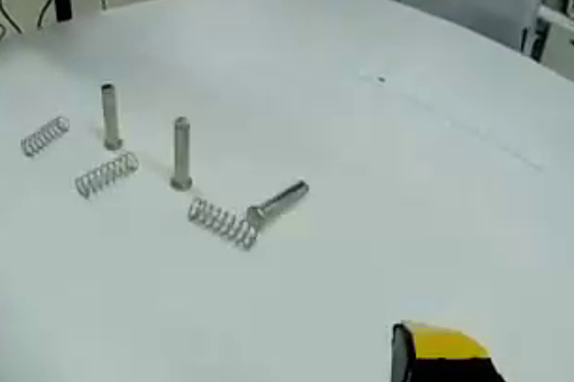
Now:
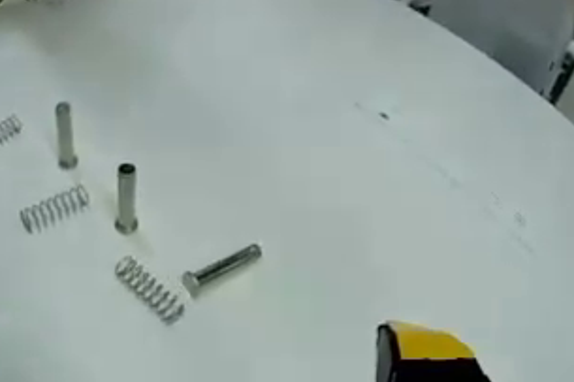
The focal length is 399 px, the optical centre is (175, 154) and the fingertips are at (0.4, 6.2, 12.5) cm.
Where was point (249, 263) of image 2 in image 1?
[299, 198]
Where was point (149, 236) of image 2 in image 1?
[205, 186]
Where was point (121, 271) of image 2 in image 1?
[193, 212]
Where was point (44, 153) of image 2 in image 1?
[89, 142]
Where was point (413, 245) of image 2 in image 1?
[438, 174]
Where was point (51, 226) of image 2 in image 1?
[107, 189]
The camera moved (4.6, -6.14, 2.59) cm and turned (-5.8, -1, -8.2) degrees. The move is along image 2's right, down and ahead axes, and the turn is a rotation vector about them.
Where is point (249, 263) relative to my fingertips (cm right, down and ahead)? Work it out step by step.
Match in image 1: (299, 198)
Lens distortion: small
Without the rotation = (299, 198) rotated by (5.8, 1, 8.2) degrees = (301, 175)
Disparity in y = 175 - 263 = -88 px
Pixels from centre = 175 - 154 = 21 px
Depth = (focal length * move down - pixels from centre * move ahead) / disparity = (399 * (-6.14) - 21 * 2.59) / (-88) = (-2449.86 - 54.39) / (-88) = -2504.25 / (-88) = 28.5 cm
Right of the camera ~ 5.5 cm
Down from the camera ~ 8.1 cm
Offset = (right, down, depth) - fingertips = (5.5, 8.1, 28.5) - (0.4, 6.2, 12.5) = (5.1, 1.9, 16.0) cm
Is that point where the fingertips would close? no
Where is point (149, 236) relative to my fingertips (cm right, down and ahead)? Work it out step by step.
Match in image 1: (205, 186)
Lens distortion: small
Without the rotation = (205, 186) rotated by (5.8, 1, 8.2) degrees = (210, 150)
Disparity in y = 150 - 236 = -86 px
Pixels from centre = 150 - 154 = -4 px
Depth = (focal length * move down - pixels from centre * move ahead) / disparity = (399 * (-6.14) - (-4) * 2.59) / (-86) = (-2449.86 - (-10.36)) / (-86) = -2439.5 / (-86) = 28.4 cm
Right of the camera = (x - centre x) * depth / focal length = (149 - 175) * 28.4 / 399 = -1.9 cm
Down from the camera = (y - centre y) * depth / focal length = (236 - 154) * 28.4 / 399 = 5.8 cm
Offset = (right, down, depth) - fingertips = (-1.9, 5.8, 28.4) - (0.4, 6.2, 12.5) = (-2.3, -0.4, 15.9) cm
Is that point where the fingertips would close? no
